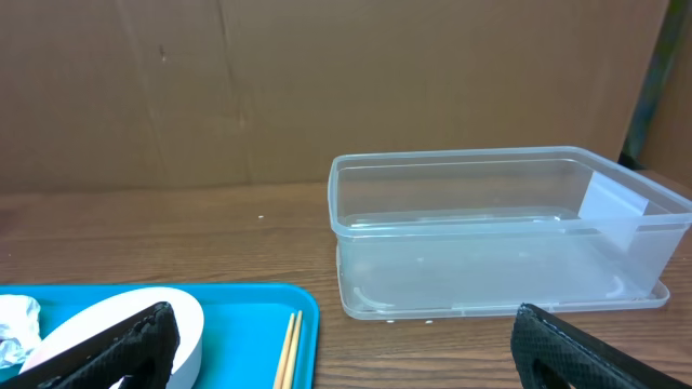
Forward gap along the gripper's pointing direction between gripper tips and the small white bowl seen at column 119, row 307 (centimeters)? 15.6 cm
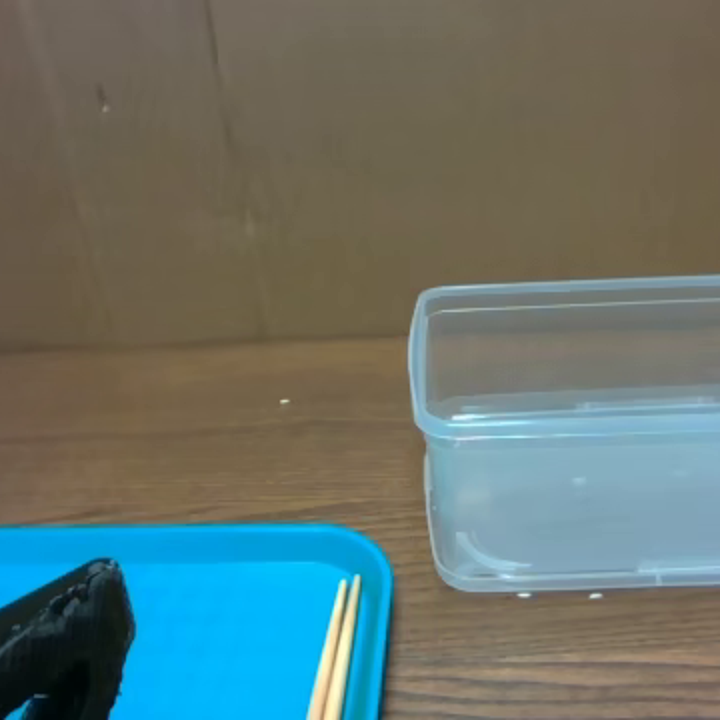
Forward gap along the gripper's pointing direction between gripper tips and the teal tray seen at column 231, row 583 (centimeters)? 19.2 cm
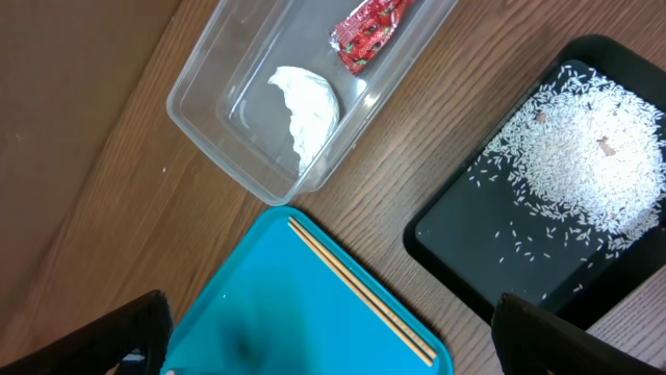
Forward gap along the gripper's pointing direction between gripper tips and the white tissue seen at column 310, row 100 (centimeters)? 32.2 cm
